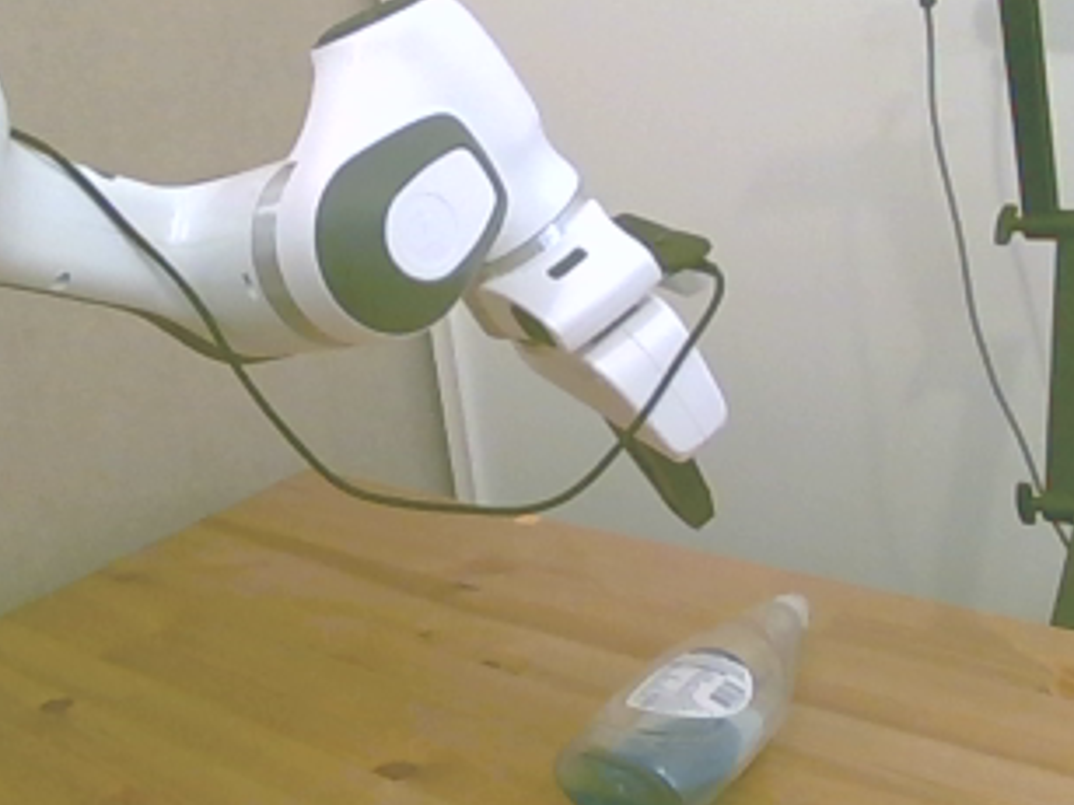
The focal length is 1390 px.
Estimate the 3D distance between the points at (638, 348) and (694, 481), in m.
0.15
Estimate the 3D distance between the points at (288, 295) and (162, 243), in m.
0.09
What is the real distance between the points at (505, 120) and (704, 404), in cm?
16.7
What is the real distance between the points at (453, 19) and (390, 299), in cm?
14.4
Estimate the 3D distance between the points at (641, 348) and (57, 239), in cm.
27.2
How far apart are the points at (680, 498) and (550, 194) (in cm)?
20.5
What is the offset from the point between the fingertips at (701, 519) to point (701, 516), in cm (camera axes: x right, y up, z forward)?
-0.1, 0.4, -1.1
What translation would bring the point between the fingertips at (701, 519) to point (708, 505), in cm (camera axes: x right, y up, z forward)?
0.3, 1.0, -1.1
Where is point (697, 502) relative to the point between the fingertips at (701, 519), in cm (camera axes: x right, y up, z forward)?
-0.4, 1.2, -1.6
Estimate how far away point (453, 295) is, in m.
0.63
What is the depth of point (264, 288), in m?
0.63
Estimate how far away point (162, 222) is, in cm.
66.7
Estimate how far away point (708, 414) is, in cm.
67.2
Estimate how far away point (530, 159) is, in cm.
67.6
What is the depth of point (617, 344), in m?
0.66
